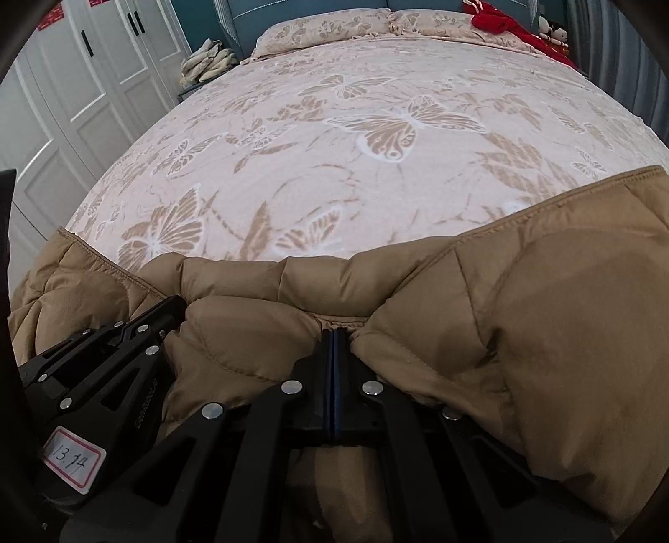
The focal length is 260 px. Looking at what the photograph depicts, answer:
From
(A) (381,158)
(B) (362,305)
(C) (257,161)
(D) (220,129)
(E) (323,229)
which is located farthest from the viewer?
(D) (220,129)

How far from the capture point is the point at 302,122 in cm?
26.5

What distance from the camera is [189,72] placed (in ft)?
3.669

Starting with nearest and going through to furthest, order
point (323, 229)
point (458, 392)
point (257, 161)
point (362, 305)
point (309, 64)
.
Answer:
point (458, 392) < point (362, 305) < point (323, 229) < point (257, 161) < point (309, 64)

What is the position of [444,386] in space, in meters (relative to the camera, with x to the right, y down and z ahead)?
(0.036, 0.038, 0.073)

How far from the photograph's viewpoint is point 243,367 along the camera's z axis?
0.100 m

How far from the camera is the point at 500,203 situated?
141 mm

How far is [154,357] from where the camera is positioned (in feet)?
0.264

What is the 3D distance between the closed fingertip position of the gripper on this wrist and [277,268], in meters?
0.048

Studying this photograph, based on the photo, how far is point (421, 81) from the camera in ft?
0.979

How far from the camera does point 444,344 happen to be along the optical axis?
0.250 ft

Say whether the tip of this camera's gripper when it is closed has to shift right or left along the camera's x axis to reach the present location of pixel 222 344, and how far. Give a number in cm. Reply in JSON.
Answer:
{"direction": "left", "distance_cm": 5.1}

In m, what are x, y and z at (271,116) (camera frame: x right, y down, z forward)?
(-0.088, -0.214, 0.304)

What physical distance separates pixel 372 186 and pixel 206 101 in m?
0.656

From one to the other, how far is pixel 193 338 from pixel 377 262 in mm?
93

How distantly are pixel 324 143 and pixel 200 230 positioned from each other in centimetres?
13.7

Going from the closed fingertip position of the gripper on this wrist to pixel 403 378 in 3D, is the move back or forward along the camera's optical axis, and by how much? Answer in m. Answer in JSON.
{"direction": "back", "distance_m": 0.049}

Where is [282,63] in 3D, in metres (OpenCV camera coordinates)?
(-0.167, -0.668, 0.618)

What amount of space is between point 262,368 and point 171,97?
1929 mm

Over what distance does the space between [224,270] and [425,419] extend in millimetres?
124

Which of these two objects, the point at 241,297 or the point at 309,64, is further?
the point at 309,64

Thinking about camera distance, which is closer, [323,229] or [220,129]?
[323,229]

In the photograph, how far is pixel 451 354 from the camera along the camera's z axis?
0.244ft

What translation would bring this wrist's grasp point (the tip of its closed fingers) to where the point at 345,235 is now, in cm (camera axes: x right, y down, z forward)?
(0.5, -5.8, 2.4)

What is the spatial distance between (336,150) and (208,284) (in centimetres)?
15.5

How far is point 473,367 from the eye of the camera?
0.071 m
